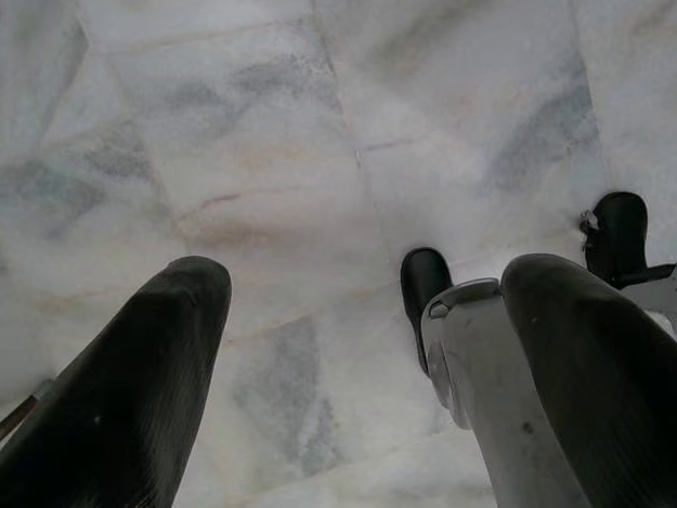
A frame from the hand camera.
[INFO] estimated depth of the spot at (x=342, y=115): 600 mm
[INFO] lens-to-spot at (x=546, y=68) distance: 582 mm
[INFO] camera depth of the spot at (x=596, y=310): 73 mm
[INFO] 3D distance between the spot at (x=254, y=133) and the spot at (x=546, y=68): 402 mm
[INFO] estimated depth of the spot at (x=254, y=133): 610 mm
